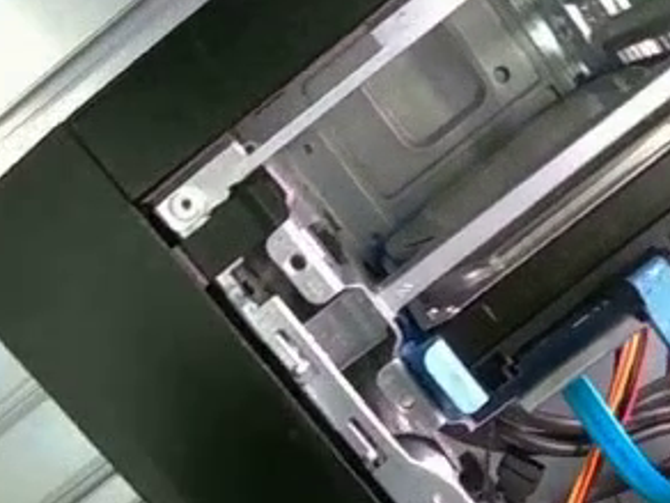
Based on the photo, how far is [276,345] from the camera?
17.4 centimetres

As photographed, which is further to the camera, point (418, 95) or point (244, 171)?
point (418, 95)

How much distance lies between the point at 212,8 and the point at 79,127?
0.031 meters

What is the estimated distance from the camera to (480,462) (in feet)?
0.955

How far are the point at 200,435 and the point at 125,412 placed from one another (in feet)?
0.048

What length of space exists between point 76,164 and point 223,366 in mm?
45

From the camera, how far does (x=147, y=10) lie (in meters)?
0.333

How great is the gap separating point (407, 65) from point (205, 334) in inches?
7.55

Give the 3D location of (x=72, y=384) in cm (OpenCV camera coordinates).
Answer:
(-4.9, 2.5, 17.0)

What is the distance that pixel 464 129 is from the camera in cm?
33.7

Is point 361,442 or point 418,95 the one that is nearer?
point 361,442

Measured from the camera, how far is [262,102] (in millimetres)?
164

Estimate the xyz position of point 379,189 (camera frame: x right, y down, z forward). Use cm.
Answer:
(1.7, -2.2, 33.9)

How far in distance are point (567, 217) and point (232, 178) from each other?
0.070 metres

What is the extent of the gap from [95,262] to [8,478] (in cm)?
21.9

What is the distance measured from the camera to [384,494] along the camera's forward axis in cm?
17.9

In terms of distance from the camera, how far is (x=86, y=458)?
35.0cm

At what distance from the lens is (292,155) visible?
33.4cm

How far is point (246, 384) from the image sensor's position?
170 millimetres

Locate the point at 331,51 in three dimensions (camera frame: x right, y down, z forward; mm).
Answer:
(0, -35, 165)
